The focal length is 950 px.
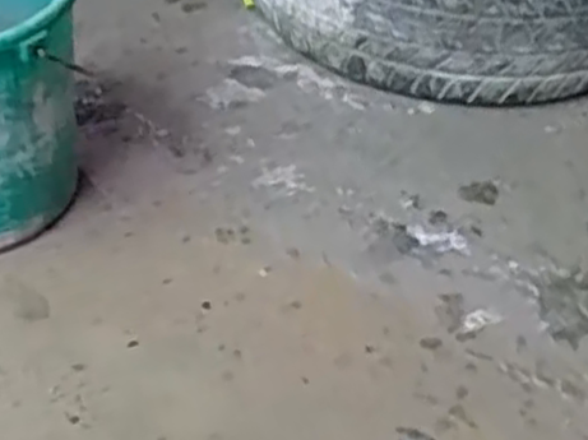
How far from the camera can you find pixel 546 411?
0.871 meters

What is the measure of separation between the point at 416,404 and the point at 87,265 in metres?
0.361

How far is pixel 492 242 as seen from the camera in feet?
3.352

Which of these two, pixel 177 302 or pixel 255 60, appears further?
pixel 255 60

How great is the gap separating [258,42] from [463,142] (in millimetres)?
340

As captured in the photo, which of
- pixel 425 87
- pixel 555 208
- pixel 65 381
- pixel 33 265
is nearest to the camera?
pixel 65 381

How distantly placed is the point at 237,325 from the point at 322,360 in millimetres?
91

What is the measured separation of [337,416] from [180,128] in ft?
1.506

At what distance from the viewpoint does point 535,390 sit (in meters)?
0.888

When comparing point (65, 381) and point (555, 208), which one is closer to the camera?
point (65, 381)

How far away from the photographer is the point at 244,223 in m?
1.037

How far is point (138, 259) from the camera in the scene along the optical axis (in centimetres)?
98.4

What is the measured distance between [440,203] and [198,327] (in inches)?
12.84

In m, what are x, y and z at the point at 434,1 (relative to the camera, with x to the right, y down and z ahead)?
(0.167, -0.259, 1.109)

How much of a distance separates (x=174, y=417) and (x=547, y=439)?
332 millimetres

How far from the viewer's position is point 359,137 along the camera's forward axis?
1.181 m

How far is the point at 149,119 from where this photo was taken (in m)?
1.166

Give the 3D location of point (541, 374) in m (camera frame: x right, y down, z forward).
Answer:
(0.235, 0.146, 0.903)

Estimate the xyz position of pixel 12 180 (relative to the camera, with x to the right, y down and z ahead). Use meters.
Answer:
(-0.271, -0.038, 0.914)

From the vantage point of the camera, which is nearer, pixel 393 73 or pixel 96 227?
pixel 96 227

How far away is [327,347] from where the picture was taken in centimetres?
91.1

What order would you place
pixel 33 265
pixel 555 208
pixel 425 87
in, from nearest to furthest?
pixel 33 265 → pixel 555 208 → pixel 425 87

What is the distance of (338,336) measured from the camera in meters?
0.920
